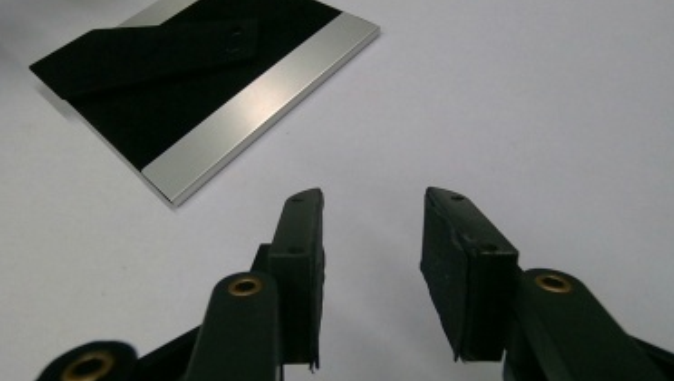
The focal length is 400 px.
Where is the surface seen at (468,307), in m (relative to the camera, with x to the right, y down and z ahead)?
(0.025, 0.022, 0.074)

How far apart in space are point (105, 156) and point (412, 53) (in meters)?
0.183

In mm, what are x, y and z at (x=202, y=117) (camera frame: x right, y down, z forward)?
(-74, -40, 216)

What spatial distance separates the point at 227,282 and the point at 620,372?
0.060 meters

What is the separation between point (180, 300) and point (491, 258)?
0.138 meters

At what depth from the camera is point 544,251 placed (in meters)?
0.158

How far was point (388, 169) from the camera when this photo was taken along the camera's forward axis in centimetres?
18.9

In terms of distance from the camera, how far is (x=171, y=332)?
159 mm

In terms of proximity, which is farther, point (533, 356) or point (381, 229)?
point (381, 229)

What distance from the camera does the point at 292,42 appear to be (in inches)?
9.54

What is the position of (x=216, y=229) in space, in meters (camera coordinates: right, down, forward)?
(-0.056, 0.018, 0.182)

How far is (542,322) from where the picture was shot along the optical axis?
60 millimetres

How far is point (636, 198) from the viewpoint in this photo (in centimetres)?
16.6

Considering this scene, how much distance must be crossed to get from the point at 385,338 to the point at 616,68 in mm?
188

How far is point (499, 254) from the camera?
0.070 m

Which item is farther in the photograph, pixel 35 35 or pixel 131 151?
pixel 35 35

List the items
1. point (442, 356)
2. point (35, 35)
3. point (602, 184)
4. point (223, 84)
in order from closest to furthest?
point (442, 356), point (602, 184), point (223, 84), point (35, 35)

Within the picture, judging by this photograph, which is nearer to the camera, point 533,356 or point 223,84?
point 533,356

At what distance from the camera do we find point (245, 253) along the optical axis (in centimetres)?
17.4

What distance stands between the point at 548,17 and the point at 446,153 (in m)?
0.123

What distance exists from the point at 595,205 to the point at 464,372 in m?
0.091

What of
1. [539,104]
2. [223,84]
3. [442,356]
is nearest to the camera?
[442,356]

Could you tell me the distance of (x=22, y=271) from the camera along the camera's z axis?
184 mm
